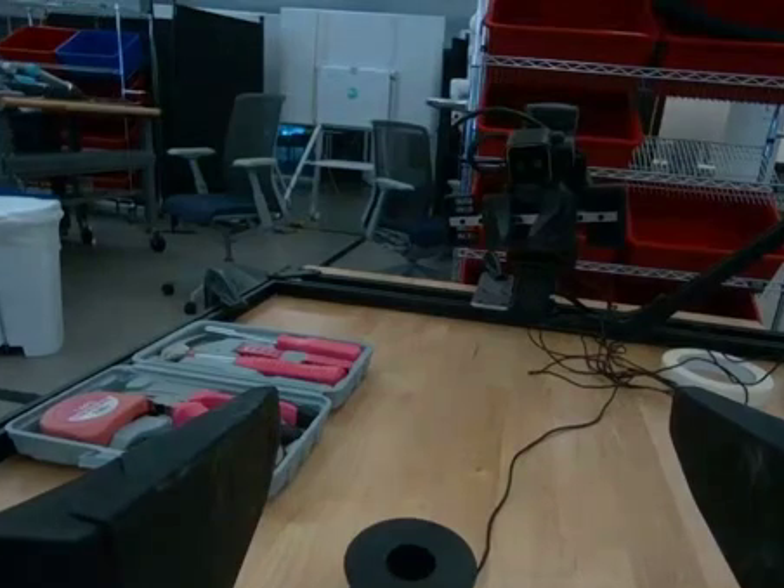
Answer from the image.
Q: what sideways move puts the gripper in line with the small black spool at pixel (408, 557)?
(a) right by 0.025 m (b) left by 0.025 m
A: (b) left by 0.025 m
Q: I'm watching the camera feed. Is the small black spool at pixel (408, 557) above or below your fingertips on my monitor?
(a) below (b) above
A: (a) below
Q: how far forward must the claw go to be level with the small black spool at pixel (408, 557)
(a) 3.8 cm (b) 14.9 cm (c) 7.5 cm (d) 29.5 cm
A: (b) 14.9 cm
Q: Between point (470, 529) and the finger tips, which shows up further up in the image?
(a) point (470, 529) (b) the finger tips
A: (b) the finger tips
